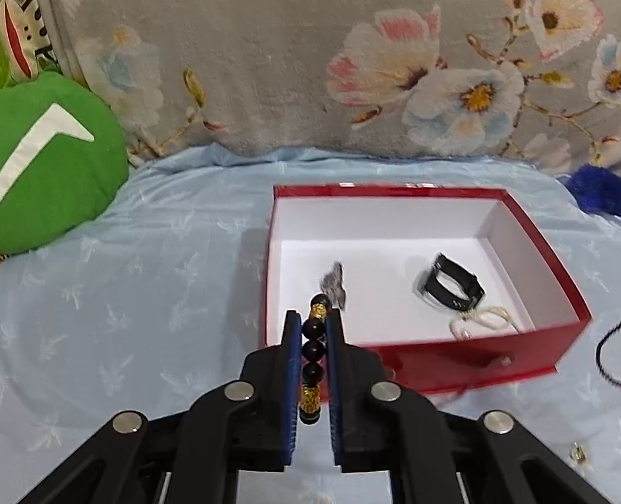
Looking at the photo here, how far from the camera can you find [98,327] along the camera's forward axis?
381mm

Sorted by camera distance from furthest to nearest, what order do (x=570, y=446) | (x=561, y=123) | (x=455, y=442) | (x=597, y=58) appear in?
(x=561, y=123), (x=597, y=58), (x=570, y=446), (x=455, y=442)

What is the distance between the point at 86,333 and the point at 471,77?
0.67 m

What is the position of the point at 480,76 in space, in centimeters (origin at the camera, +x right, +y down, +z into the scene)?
(28.3, -28.6, 50.8)

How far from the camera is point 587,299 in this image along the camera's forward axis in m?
0.42

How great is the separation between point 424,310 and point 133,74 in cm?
57.1

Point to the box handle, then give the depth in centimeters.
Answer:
[495, 361], 30.4 centimeters

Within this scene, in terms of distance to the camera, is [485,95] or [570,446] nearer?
[570,446]

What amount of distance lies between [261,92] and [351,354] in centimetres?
54.2

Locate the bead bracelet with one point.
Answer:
(314, 355)

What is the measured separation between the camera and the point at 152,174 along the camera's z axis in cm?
60.8

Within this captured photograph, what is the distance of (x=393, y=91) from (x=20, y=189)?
0.63 metres

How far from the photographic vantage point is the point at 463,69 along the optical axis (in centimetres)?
50.1

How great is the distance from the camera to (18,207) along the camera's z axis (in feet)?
1.43

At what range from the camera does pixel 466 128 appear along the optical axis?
597 mm

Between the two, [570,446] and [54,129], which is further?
[54,129]

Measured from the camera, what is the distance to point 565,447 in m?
0.27

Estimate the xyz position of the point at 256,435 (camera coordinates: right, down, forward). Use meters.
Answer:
(-0.011, 0.039, 0.070)

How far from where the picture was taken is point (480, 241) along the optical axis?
0.52 meters
